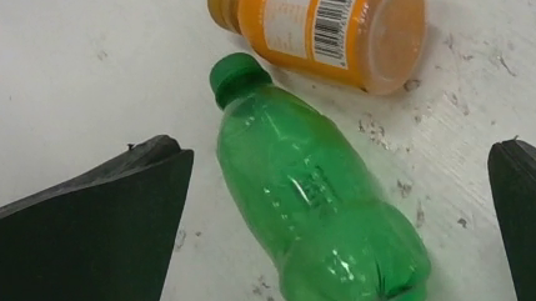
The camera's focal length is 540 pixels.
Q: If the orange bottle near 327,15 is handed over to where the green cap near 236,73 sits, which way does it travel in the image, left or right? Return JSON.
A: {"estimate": "left"}
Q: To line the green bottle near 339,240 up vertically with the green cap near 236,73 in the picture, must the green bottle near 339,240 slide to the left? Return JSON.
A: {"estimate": "yes"}
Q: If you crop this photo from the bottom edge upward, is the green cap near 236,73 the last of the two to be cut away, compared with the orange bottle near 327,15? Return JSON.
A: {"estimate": "no"}
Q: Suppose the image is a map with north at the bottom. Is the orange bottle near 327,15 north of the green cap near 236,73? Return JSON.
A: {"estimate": "no"}
